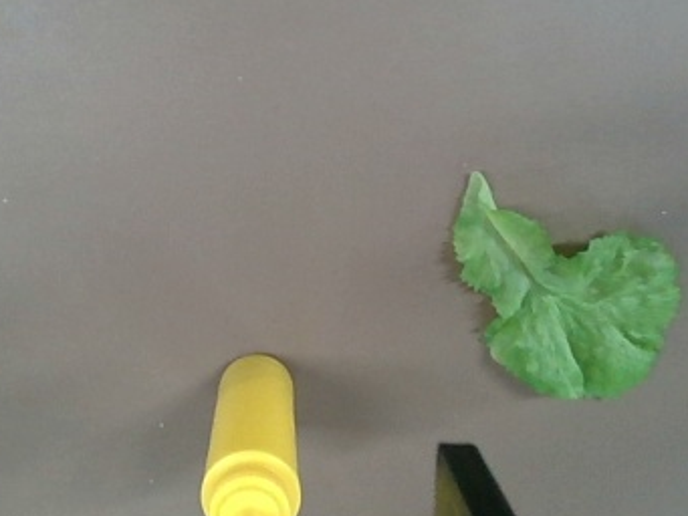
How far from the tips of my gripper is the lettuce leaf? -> 15.3 inches.
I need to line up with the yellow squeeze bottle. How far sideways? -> 0.2 inches to the right.
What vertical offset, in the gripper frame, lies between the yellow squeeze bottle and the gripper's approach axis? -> 4.2 inches down.
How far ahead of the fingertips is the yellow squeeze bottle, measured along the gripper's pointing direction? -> 7.3 inches.
